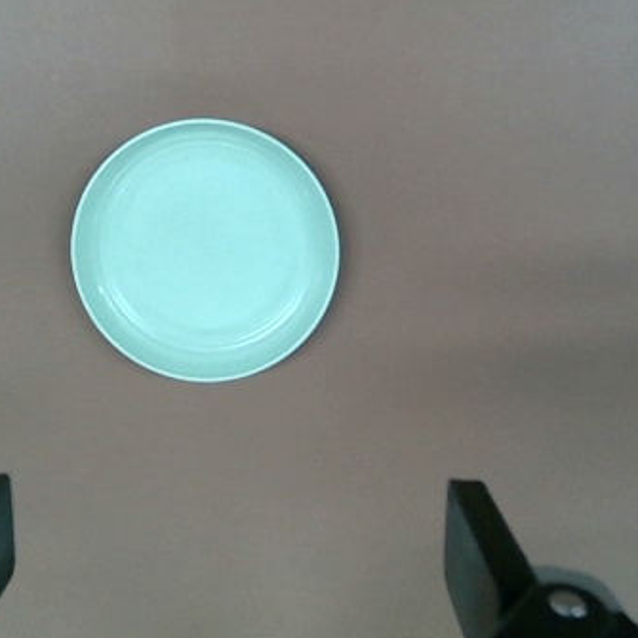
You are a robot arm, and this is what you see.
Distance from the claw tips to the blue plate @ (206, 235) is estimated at 16 in.
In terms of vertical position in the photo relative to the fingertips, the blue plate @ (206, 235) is further up.
